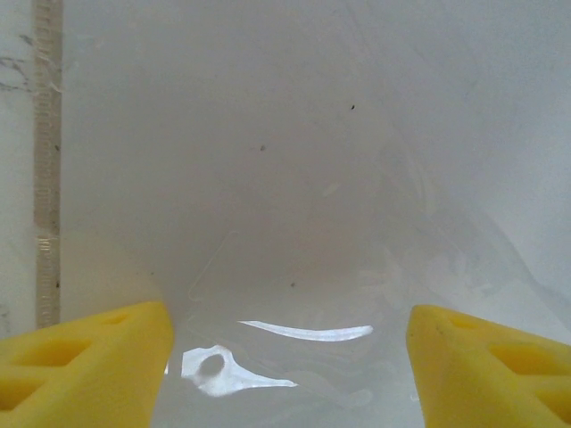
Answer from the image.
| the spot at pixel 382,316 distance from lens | 11.3 centimetres |
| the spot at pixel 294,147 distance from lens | 9.2 centimetres |
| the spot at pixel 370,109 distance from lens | 9.6 centimetres |
